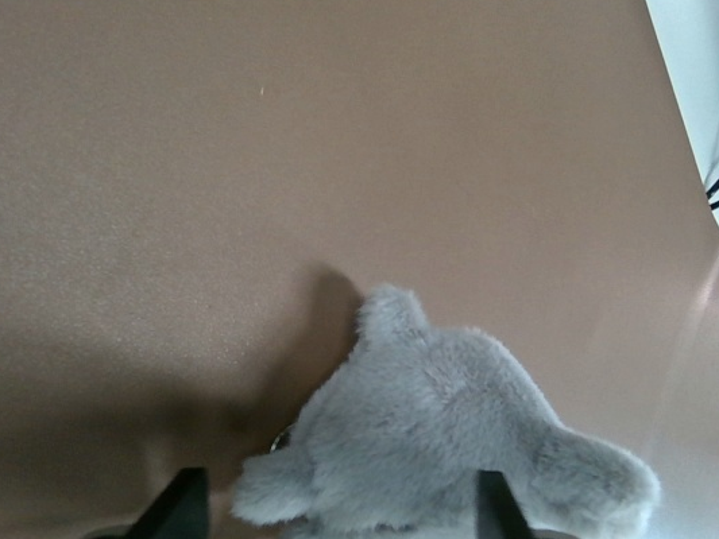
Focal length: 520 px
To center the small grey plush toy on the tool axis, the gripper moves 27 mm to the right and 32 mm up.
